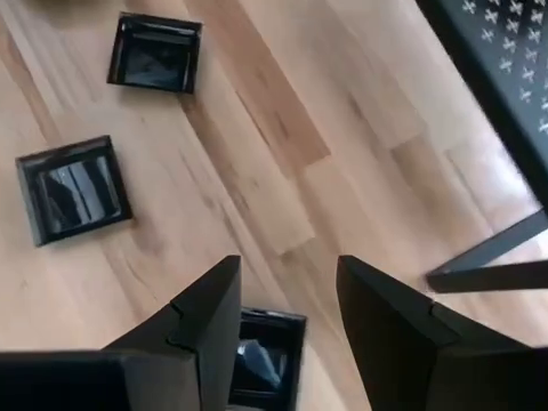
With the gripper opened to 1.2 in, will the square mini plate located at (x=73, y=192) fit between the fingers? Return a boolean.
False
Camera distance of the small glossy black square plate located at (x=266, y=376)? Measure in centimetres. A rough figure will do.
24 cm
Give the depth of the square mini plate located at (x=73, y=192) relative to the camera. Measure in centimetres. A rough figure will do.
25 cm
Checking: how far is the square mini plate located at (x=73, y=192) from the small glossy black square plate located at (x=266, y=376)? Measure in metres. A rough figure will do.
0.18 m
